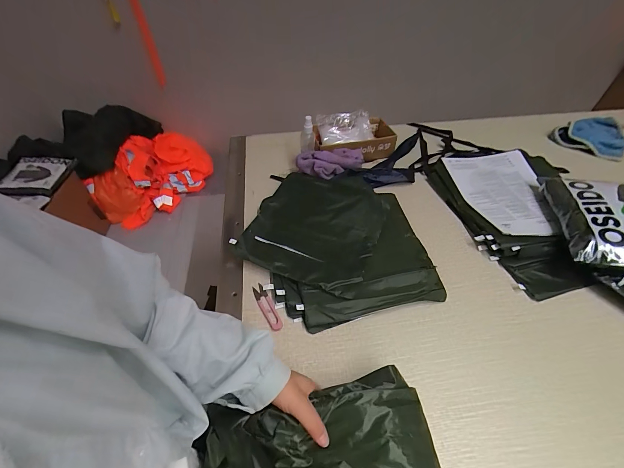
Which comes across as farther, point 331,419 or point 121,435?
point 331,419

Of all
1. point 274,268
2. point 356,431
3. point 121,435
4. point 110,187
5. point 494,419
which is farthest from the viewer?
point 110,187

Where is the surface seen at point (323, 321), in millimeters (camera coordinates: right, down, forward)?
(19, 150, 500)

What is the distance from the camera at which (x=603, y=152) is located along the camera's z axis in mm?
899

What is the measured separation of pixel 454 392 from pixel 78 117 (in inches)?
82.46

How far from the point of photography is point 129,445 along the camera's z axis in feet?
0.585

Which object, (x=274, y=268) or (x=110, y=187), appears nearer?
(x=274, y=268)

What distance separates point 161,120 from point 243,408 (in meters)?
1.760

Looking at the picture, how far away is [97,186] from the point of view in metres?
1.592

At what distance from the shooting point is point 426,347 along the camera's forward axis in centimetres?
49.0

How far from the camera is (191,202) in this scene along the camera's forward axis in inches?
71.31

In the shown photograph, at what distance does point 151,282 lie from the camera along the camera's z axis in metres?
0.337

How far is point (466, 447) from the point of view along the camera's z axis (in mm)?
399

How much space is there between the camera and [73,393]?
0.166 meters

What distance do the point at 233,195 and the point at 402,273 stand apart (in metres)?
0.547

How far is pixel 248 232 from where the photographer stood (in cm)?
61.6

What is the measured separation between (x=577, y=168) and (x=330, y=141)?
2.437 feet

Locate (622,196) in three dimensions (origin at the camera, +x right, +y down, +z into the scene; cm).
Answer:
(65.4, -7.8, 61.7)

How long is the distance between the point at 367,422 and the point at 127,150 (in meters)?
1.820

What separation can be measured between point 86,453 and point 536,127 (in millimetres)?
1326

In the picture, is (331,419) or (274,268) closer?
(331,419)

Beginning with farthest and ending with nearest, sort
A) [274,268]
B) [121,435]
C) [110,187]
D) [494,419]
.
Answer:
[110,187]
[274,268]
[494,419]
[121,435]

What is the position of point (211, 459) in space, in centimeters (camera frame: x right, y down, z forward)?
(-10.6, 23.9, 30.9)
